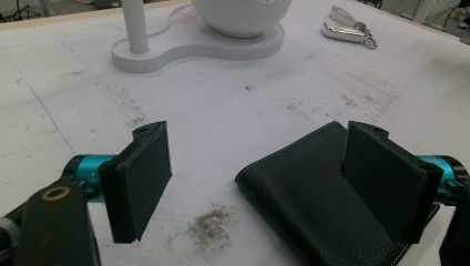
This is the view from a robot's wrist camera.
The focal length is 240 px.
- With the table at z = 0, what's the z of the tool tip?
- Approx. 66 mm
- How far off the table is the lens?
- Approx. 150 mm
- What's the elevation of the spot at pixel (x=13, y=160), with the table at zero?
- Approx. 0 mm
